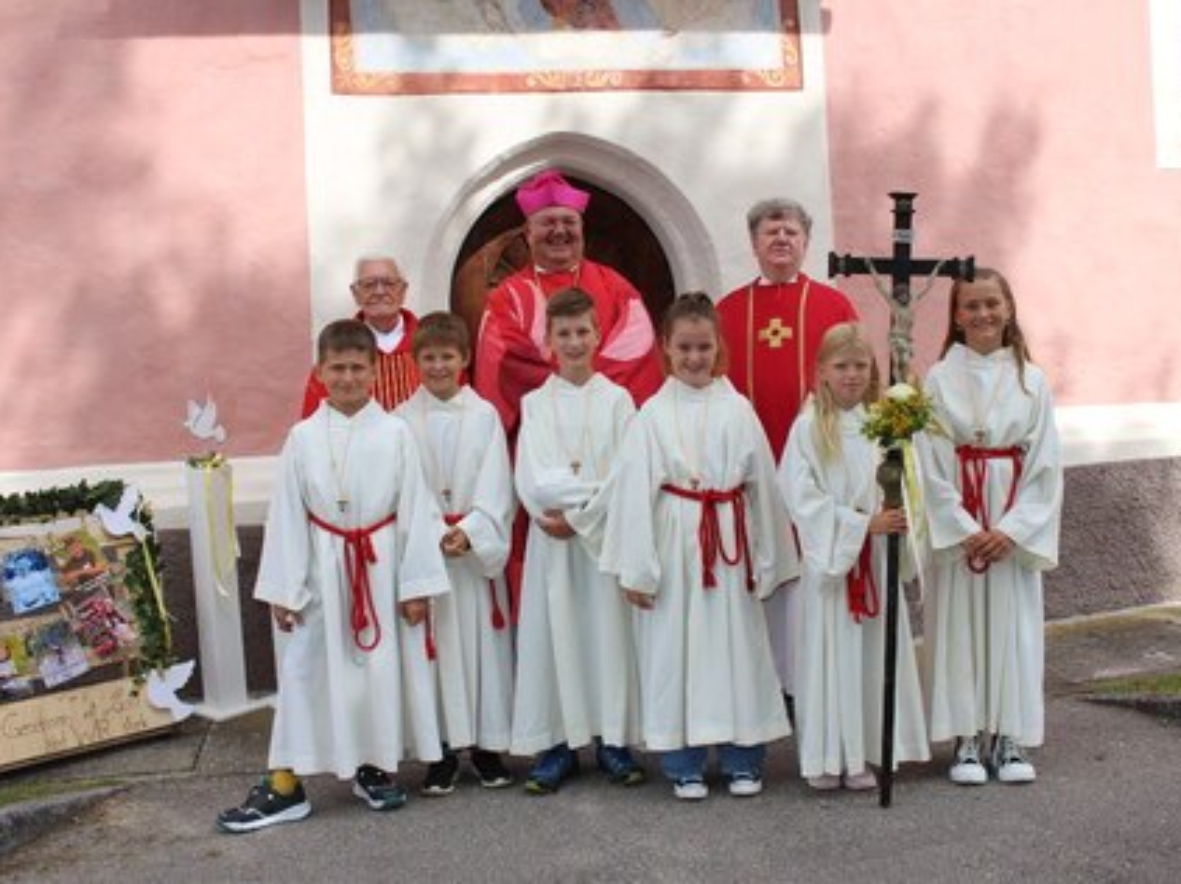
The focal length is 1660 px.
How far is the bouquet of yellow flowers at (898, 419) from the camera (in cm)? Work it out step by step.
Edges: (861, 428), (935, 406)
Actual size ≈ 24.7 cm
Size in the image = √((935 - 861)² + (428 - 406)²) = 77 px
Depth = focal length · actual size / size in the image = 1660 · 24.7 / 77 = 532.5 cm
